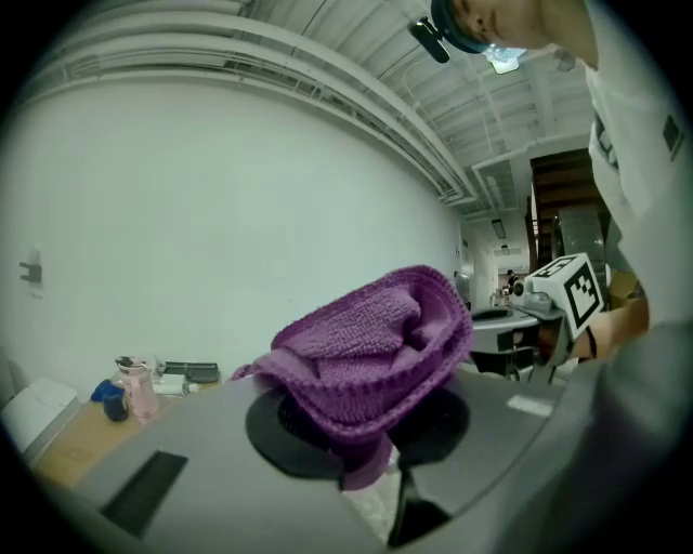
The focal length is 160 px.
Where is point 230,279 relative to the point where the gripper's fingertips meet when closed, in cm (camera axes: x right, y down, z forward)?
(-64.0, -3.6, 65.6)

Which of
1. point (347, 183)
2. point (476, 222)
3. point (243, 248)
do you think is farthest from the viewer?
point (476, 222)

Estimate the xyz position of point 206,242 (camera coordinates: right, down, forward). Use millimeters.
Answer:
(-745, -177, 692)

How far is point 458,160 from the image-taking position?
1.684 metres

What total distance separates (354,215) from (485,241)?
522.7cm

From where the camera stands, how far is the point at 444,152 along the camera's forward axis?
132.5 centimetres

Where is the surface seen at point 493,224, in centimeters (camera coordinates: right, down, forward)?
(309.0, -111.0, 271.1)

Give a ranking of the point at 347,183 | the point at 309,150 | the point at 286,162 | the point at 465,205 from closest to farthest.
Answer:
the point at 286,162, the point at 309,150, the point at 347,183, the point at 465,205

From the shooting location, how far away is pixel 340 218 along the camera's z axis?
46.43 inches

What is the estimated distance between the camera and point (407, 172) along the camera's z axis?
1750 mm

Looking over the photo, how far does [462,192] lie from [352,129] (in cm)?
182.9

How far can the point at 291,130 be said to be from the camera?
37.15 inches

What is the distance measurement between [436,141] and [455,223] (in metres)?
1.797

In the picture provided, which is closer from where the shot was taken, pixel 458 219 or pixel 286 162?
pixel 286 162

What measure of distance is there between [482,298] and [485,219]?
2.253m

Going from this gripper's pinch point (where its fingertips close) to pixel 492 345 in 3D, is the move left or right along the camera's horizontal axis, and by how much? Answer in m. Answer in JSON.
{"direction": "right", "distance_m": 0.127}

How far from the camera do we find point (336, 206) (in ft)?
3.812

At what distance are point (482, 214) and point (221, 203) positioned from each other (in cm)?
401.7

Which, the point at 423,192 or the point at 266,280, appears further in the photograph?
the point at 423,192

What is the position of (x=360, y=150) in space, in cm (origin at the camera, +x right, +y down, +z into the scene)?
(11.4, -119.1, 131.9)

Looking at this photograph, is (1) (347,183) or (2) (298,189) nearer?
(2) (298,189)

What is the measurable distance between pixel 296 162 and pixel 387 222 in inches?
36.59

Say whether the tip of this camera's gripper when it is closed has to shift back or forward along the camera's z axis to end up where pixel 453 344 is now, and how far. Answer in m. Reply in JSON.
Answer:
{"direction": "back", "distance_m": 0.046}

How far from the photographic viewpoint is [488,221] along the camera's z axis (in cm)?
298.9

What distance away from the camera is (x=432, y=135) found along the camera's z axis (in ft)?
3.805

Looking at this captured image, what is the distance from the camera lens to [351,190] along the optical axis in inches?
49.10

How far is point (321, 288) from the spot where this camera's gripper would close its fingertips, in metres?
0.984
